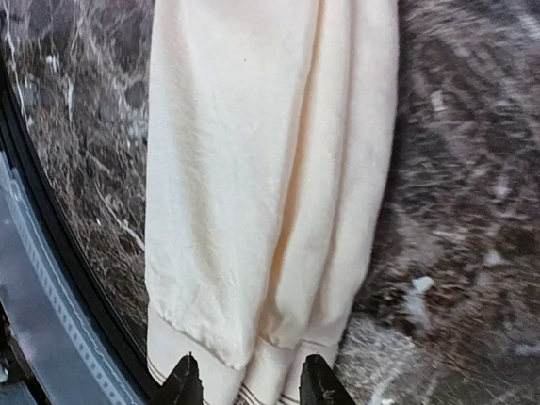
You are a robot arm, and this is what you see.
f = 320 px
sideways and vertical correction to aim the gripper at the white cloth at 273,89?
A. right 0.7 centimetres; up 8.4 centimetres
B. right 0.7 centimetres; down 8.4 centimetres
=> A
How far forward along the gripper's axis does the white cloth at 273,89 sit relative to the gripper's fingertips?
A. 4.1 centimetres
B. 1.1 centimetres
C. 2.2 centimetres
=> A
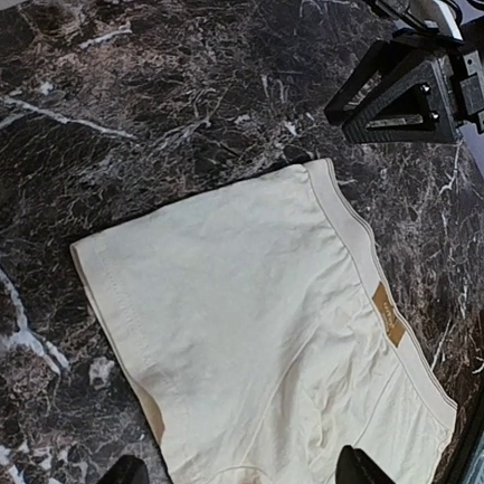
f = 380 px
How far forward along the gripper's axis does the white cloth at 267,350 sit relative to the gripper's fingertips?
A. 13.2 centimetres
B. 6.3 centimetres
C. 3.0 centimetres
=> A
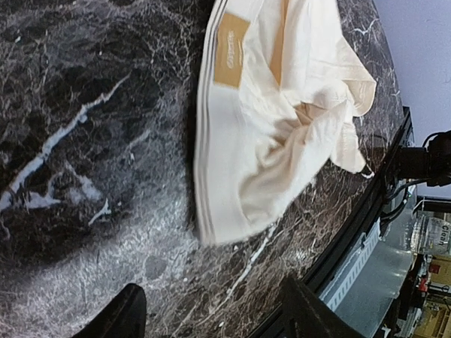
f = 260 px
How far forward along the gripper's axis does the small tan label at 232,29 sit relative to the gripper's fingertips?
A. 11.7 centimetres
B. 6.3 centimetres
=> A
